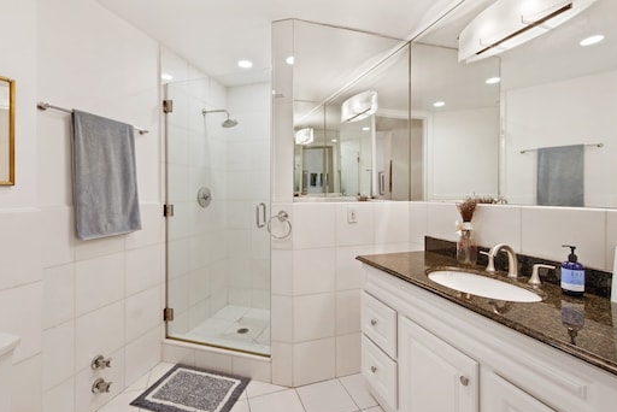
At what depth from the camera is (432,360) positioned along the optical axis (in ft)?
4.14

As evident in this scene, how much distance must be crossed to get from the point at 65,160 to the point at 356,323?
202 centimetres

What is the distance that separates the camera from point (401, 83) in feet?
7.23

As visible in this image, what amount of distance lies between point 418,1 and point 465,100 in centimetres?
66

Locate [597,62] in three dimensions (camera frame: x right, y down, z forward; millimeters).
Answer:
(1143, -574, 1166)

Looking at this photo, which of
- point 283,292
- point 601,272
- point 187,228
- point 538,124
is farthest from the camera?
point 187,228

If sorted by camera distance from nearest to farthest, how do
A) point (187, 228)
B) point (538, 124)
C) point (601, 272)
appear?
point (601, 272) → point (538, 124) → point (187, 228)

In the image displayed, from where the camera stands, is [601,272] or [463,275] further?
[463,275]

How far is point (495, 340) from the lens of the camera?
3.24 ft

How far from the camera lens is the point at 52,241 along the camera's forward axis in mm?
1426

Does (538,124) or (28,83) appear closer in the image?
(28,83)

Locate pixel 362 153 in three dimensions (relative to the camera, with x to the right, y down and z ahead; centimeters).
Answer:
(40, -39, 216)

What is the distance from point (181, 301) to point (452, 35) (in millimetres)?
2782

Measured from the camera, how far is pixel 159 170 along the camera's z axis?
2.17 m

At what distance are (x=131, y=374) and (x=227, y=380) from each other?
0.63 metres

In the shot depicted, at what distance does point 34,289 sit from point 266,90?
6.11 ft

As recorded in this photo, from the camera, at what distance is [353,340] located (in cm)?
207

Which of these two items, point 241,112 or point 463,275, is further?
point 241,112

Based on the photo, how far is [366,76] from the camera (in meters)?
2.17

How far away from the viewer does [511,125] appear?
1.51 metres

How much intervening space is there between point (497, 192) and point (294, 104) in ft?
4.29

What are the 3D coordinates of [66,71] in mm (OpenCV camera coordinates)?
(-1274, -710, 1472)

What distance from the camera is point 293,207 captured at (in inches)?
74.3
